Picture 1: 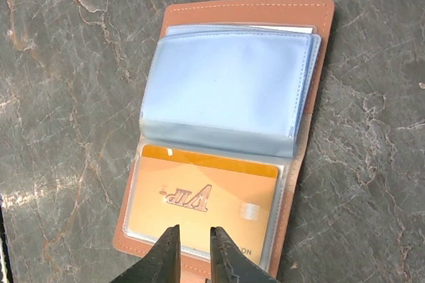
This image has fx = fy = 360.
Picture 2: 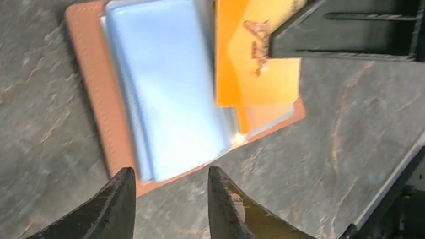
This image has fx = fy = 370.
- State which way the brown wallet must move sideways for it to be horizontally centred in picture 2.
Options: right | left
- right
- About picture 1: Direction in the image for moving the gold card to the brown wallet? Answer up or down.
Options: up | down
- up
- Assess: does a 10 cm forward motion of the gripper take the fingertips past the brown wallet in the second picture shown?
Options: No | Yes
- Yes
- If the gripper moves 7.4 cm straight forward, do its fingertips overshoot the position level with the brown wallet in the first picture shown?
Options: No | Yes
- No
